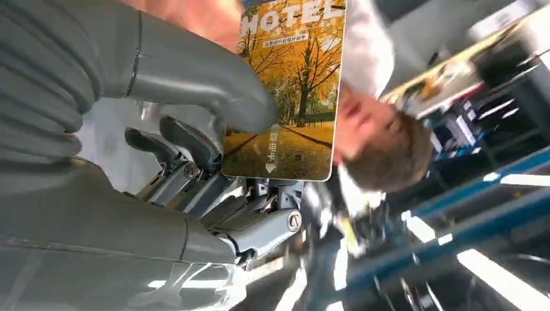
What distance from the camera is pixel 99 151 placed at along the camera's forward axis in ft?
4.458

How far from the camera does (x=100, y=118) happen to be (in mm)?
1339

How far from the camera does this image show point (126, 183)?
4.337ft
